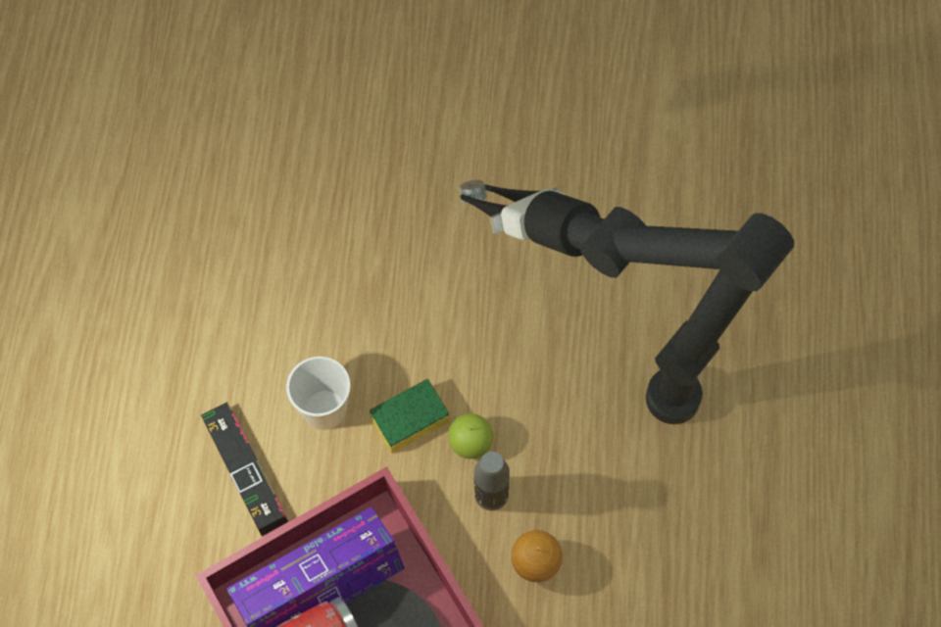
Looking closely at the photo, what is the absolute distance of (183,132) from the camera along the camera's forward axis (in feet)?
8.332

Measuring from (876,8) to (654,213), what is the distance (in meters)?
0.530

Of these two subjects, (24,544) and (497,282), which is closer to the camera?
(24,544)

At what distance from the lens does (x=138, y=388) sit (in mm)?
2372

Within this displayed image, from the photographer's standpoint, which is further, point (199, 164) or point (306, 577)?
point (199, 164)

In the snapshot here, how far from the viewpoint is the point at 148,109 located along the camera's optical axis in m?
2.557

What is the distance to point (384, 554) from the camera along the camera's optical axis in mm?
2186

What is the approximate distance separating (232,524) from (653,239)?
770 millimetres

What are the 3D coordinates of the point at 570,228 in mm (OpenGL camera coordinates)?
(128, 108, -2051)

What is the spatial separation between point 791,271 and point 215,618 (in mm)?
994

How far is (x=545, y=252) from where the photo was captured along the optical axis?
96.62 inches

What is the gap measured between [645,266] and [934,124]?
1.727ft

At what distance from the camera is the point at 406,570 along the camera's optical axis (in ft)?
7.415

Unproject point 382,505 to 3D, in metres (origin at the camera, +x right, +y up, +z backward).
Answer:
(-0.125, -0.274, -2.297)

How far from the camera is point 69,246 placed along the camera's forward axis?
2464 mm

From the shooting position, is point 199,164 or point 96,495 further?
point 199,164

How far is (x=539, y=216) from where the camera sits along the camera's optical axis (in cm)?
208.3
